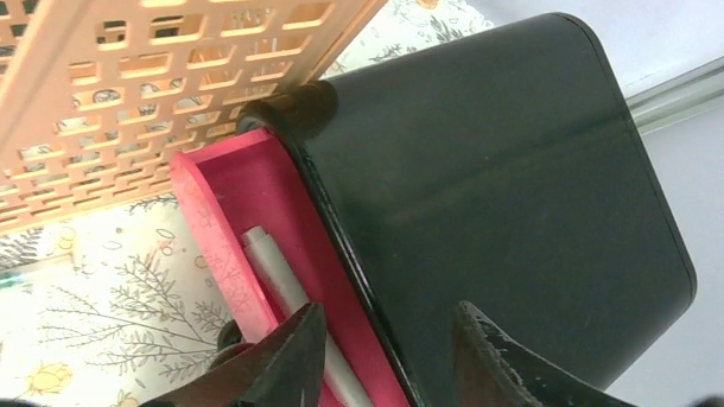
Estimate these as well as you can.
(1) In the left-right direction, how far is the white pen at (264,253) from the fingers?
[1] 4.5 centimetres to the left
[2] 4.5 centimetres to the right
Solution: 1
(2) Does the extended centerline of the gripper come within 5 centimetres of the peach organizer at (106,78)?
[1] Yes
[2] No
Solution: 2
(3) How much more must the gripper move forward for its fingers to be level with the peach organizer at (106,78)?
[1] 9.6 centimetres
[2] 5.7 centimetres
[3] 16.2 centimetres
[4] 27.5 centimetres
Solution: 2
(4) Report the distance the white pen at (264,253) lies ahead of the fingertips along the gripper's heading.
[1] 3.7 centimetres
[2] 2.0 centimetres
Solution: 1
